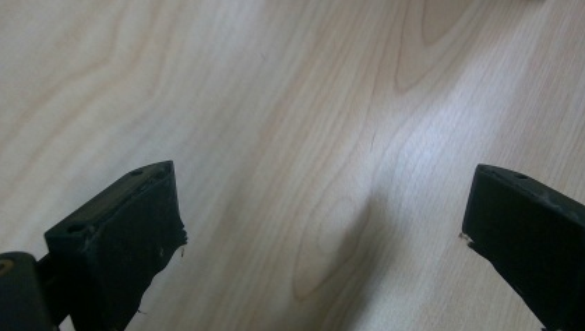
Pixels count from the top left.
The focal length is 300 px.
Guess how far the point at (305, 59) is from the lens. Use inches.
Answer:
5.3 inches
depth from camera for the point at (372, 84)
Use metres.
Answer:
0.134 metres
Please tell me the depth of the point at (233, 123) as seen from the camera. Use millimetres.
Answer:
127 millimetres
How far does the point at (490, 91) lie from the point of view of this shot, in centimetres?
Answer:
13.7 centimetres
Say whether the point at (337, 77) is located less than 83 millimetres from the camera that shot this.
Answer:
No
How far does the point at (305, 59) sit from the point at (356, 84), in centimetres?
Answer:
2.5 centimetres
